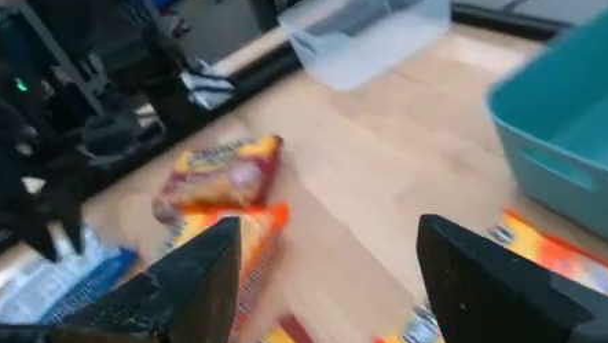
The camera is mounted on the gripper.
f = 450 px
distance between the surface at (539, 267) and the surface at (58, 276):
44.8 cm
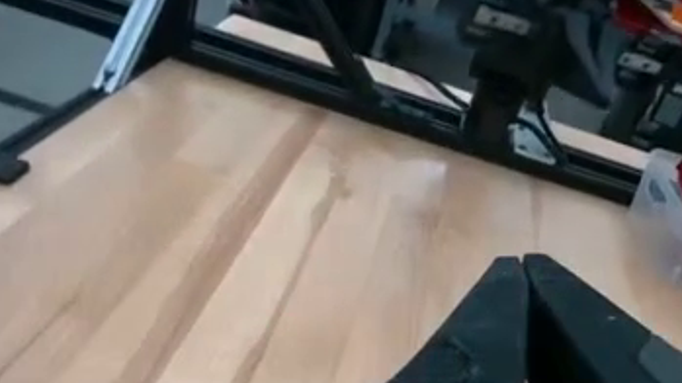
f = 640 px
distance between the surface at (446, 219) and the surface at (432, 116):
19.1 cm
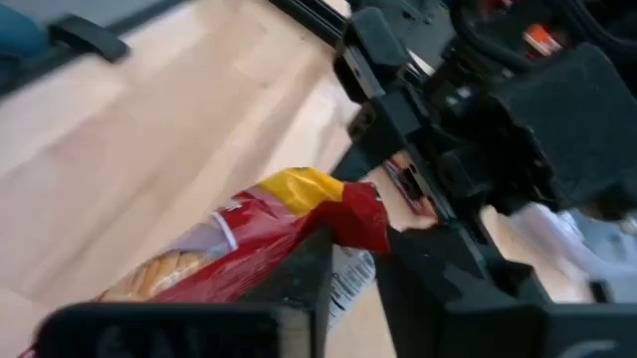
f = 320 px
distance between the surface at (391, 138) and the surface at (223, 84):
24.5 cm
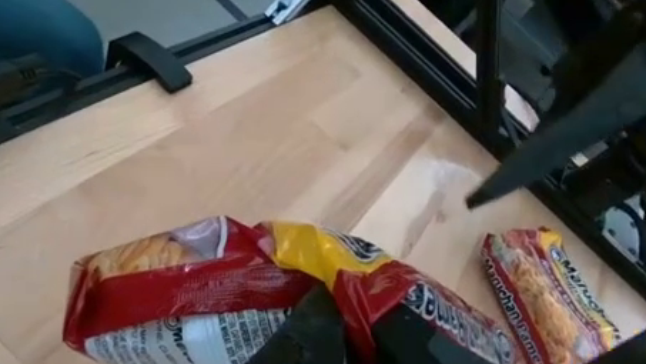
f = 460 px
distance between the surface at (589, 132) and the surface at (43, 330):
23.3 cm
